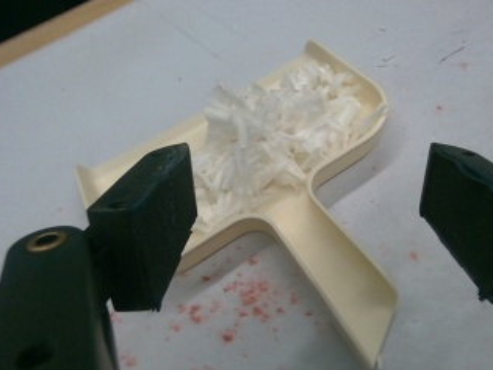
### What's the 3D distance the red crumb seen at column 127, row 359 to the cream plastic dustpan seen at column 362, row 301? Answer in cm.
~10.8 cm

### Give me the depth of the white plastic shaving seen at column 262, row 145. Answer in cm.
~17.5 cm

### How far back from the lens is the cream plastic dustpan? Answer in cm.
~15.0 cm

